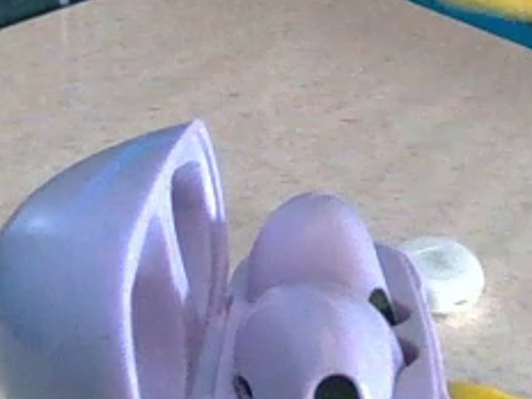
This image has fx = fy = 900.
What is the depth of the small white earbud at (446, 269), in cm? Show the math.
Actual span ≈ 4.1 cm
Edge pixels: (430, 237), (466, 306)
Span in pixels = √((466 - 430)² + (306 - 237)²) = 78 px
Depth = focal length × actual span / span in pixels = 900 × 4.1 / 78 = 47.3 cm
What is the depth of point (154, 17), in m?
0.719
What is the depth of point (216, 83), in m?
0.638
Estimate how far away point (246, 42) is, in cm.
70.1
